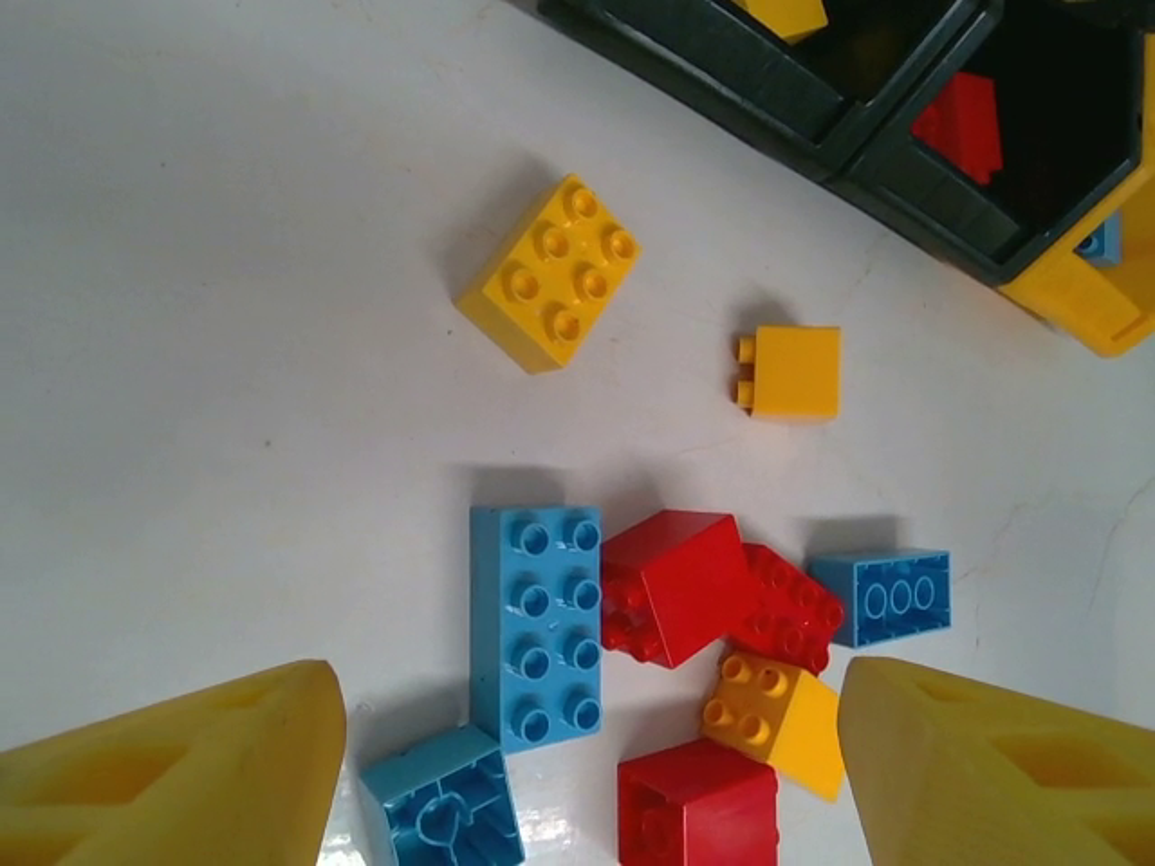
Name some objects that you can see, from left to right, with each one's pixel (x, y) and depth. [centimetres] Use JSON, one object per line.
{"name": "blue toy brick", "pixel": [446, 800], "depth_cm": 17.9}
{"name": "blue toy brick", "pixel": [536, 585], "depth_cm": 18.4}
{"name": "yellow toy brick", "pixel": [542, 293], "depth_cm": 19.0}
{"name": "red toy brick", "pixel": [675, 583], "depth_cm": 20.0}
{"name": "red toy brick", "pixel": [692, 803], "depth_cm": 19.9}
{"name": "yellow toy brick", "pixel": [782, 717], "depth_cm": 22.2}
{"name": "yellow toy brick", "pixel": [794, 372], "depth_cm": 24.6}
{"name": "red toy brick", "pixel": [796, 619], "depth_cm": 24.4}
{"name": "black plastic bin", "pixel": [811, 103], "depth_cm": 22.9}
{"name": "blue toy brick", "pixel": [885, 596], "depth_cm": 26.7}
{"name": "red toy brick", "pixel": [960, 125], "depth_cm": 29.2}
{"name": "black plastic bin", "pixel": [1069, 89], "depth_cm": 30.0}
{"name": "blue toy brick", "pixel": [1101, 248], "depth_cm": 36.6}
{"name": "yellow toy brick", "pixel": [1110, 313], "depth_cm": 35.1}

